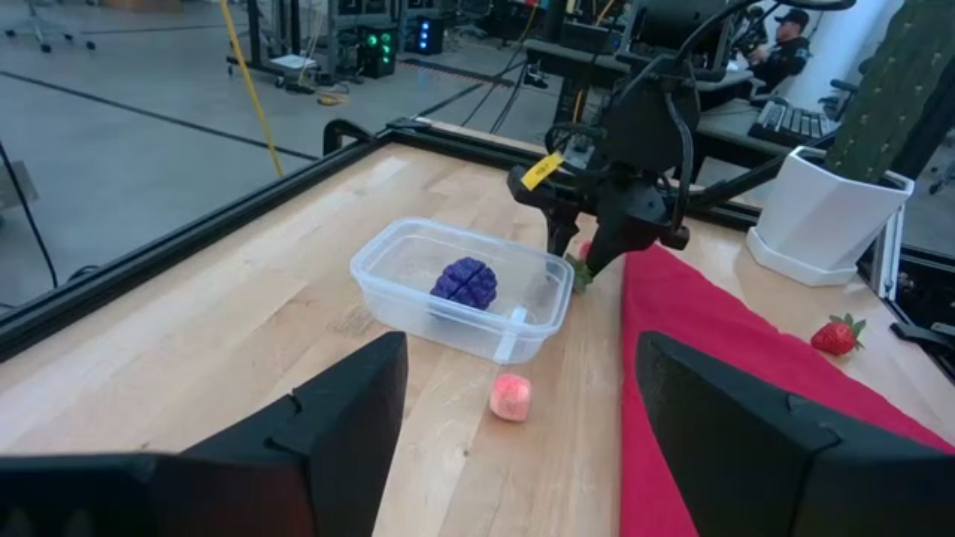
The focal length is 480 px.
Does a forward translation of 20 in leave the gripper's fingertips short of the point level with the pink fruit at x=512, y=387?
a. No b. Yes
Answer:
a
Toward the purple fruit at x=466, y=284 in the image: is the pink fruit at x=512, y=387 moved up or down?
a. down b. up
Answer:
b
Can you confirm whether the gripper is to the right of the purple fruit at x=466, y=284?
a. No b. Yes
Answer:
b
